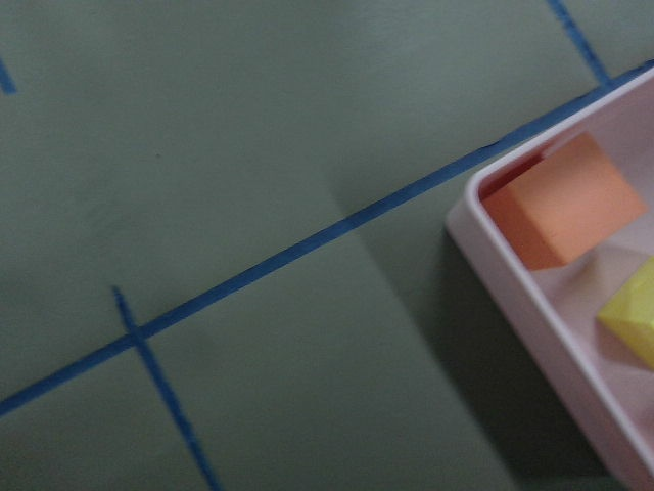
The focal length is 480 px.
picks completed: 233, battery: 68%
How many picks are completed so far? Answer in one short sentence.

233 picks are completed so far.

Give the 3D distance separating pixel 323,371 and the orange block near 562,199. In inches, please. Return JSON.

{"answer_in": 7.6}

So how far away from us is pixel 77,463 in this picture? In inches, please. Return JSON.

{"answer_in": 13.3}

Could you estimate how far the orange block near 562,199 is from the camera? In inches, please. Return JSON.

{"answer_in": 11.3}

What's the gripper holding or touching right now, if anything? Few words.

Nothing visible, no gripper in view

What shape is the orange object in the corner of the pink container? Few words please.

A cube-like block

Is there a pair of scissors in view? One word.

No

